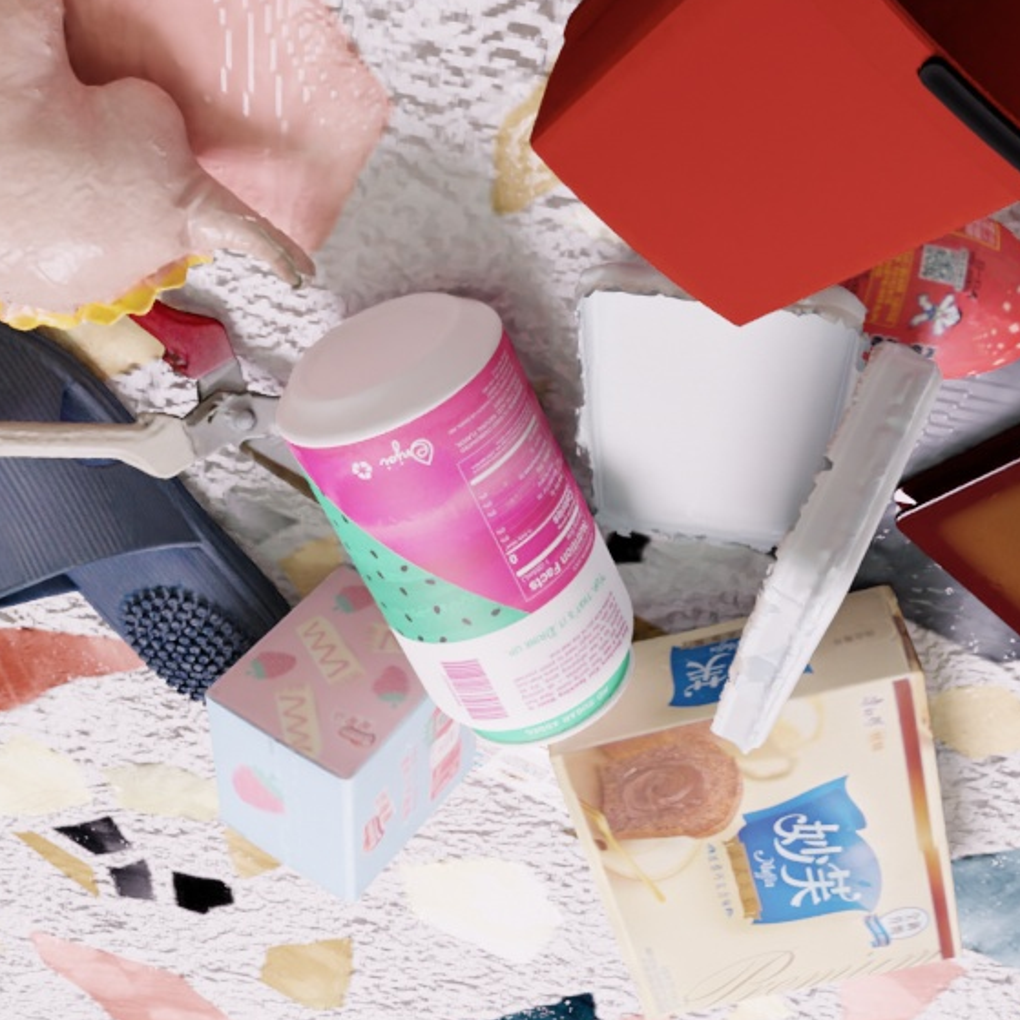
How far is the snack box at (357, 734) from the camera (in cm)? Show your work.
Endpoints: (225, 824), (405, 654)
True size ≈ 10.7 cm
Apparent size = √((405 - 225)² + (824 - 654)²) = 248 px
Focal length ≈ 1670 px
Distance from the camera = focal length · true size / apparent size = 1670 · 10.7 / 248 = 72.1 cm
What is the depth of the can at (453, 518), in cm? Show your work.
Endpoints: (358, 314), (567, 736)
True size ≈ 17.7 cm
Apparent size = √((567 - 358)² + (736 - 314)²) = 471 px
Distance from the camera = focal length · true size / apparent size = 1670 · 17.7 / 471 = 62.8 cm
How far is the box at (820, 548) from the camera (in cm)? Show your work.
Endpoints: (755, 321), (752, 749)
True size ≈ 14.6 cm
Apparent size = √((755 - 752)² + (749 - 321)²) = 428 px
Distance from the camera = focal length · true size / apparent size = 1670 · 14.6 / 428 = 57.0 cm
